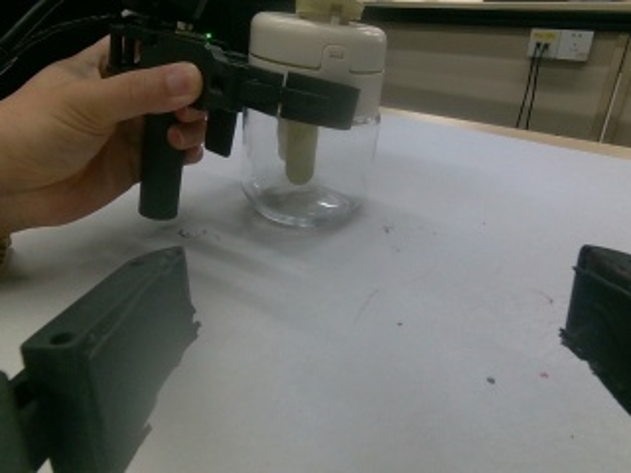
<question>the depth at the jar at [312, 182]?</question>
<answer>Seen from the camera, the jar at [312, 182] lies at a depth of 0.254 m.</answer>
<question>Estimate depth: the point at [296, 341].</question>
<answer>From where the picture was taken, the point at [296, 341] is about 0.192 m away.</answer>
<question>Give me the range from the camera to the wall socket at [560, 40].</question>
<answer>The estimated depth of the wall socket at [560, 40] from the camera is 1.226 m.</answer>
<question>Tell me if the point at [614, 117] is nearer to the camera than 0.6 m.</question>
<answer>No.</answer>
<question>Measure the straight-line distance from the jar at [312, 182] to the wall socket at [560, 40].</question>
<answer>Straight-line distance, the jar at [312, 182] to the wall socket at [560, 40]: 1.338 m.</answer>
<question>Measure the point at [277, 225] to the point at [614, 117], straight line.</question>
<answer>In the real scene, the point at [277, 225] and the point at [614, 117] are separated by 1.390 m, point to point.</answer>
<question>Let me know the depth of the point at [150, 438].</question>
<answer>Along the camera's viewing axis, the point at [150, 438] is 0.156 m out.</answer>
